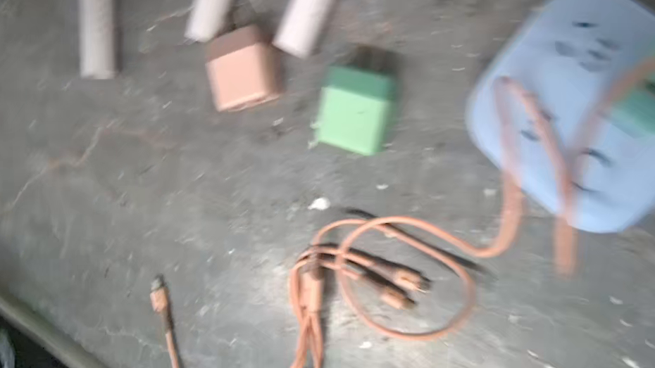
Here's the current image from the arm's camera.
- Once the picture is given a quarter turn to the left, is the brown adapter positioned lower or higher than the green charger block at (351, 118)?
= lower
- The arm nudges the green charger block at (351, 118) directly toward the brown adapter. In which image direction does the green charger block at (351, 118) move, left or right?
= left
